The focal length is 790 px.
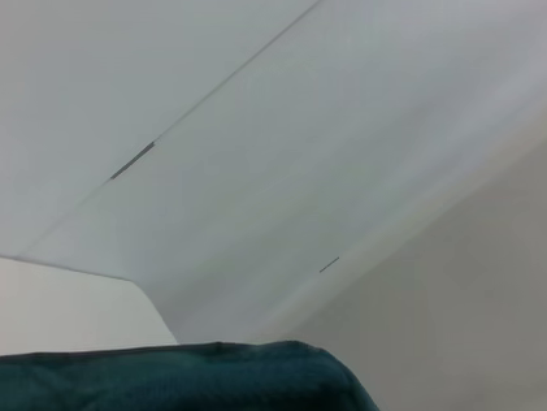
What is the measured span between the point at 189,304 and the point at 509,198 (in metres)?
0.855

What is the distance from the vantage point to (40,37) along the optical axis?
0.419 m

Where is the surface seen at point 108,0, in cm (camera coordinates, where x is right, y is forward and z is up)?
(-8.9, 42.9, 11.1)

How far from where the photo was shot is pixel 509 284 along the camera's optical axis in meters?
1.620

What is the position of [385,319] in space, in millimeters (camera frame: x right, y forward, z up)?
(233, 1667, -238)

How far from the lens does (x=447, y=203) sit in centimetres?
156.9

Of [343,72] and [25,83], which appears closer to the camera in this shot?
[25,83]

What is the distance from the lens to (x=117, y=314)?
73.1 centimetres

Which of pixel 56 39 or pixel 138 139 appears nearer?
pixel 56 39

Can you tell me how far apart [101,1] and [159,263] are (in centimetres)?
43.5

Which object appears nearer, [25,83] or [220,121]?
[25,83]

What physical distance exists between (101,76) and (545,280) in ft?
4.309

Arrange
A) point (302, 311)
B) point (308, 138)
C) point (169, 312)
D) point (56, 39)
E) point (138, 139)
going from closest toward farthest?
1. point (56, 39)
2. point (138, 139)
3. point (308, 138)
4. point (169, 312)
5. point (302, 311)

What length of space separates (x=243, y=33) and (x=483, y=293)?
1212 millimetres

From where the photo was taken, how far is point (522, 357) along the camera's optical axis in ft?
5.253

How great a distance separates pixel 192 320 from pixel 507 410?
2.597ft

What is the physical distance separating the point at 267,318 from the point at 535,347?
56.1cm

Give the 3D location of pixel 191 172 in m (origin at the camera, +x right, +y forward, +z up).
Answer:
(-0.071, 0.681, 0.029)

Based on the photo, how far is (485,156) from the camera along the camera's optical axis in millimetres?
1371

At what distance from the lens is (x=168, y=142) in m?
0.608

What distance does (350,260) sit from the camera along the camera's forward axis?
4.751ft

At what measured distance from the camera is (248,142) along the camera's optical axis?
2.299 ft

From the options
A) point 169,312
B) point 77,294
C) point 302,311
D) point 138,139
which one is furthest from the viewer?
point 302,311
